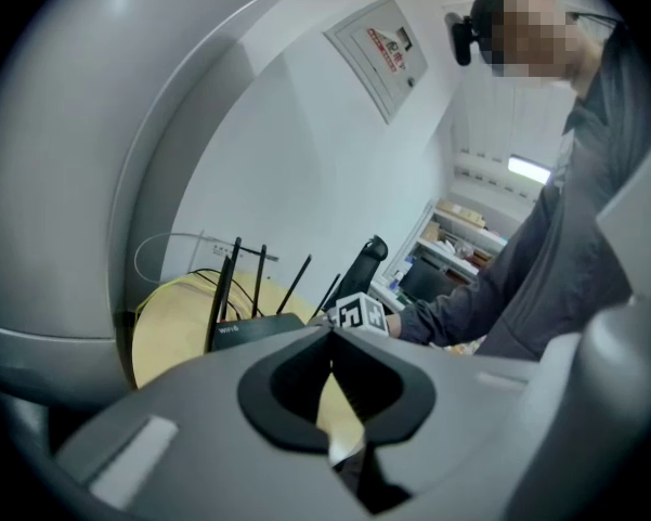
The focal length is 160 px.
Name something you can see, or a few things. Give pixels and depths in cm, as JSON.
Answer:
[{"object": "router", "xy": [256, 331], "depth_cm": 31.0}]

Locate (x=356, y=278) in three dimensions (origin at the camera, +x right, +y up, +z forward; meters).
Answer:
(0.244, -0.145, 1.255)

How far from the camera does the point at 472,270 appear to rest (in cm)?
137.8

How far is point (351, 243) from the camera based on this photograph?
868 mm

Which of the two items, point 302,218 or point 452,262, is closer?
point 302,218

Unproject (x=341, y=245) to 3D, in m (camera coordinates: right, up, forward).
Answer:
(0.083, 0.078, 0.831)

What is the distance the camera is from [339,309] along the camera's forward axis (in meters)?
0.286

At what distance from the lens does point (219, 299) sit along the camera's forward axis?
7.82 inches

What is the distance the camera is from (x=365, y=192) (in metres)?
0.725

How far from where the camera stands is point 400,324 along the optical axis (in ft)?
0.992

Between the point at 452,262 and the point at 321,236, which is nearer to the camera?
the point at 321,236

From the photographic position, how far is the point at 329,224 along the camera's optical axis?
0.710 meters

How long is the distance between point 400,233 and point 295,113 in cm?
158.3

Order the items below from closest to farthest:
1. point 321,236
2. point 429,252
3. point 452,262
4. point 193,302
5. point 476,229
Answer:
1. point 193,302
2. point 321,236
3. point 476,229
4. point 452,262
5. point 429,252

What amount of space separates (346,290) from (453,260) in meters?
1.310

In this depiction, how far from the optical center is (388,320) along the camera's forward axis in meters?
0.305

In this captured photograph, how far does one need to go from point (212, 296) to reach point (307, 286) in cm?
51.4

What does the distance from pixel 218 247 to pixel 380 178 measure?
2.512ft
